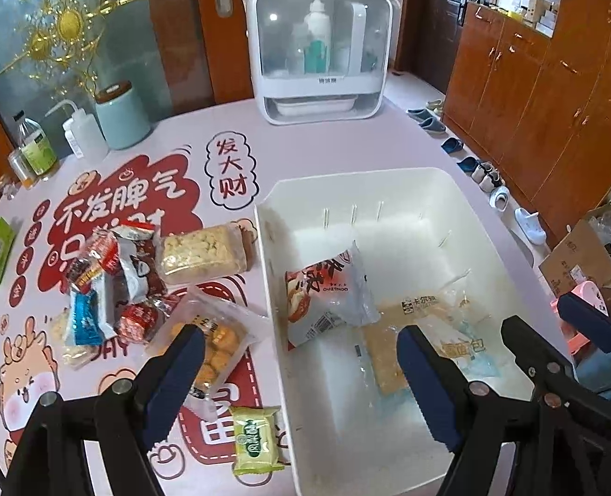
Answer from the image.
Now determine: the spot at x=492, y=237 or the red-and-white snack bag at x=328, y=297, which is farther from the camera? the spot at x=492, y=237
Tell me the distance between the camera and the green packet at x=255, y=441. roughly 22.1 cm
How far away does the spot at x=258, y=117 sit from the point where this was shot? roughly 55.8 cm
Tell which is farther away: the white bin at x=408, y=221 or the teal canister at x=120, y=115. the teal canister
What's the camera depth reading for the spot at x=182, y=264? roughly 30.1 cm
